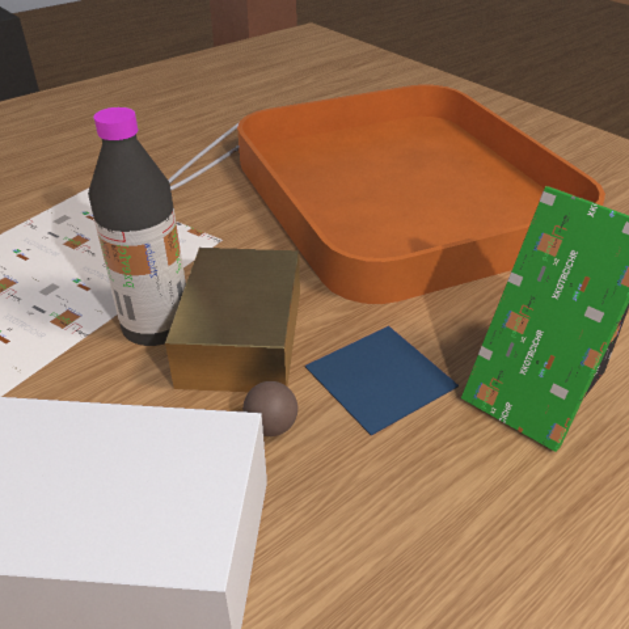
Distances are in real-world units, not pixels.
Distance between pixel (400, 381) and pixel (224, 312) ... 6.3 inches
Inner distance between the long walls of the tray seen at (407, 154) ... 12.5 inches
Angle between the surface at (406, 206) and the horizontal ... 0 deg
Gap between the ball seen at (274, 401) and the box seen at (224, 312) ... 0.6 inches
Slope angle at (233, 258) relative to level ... 0 deg
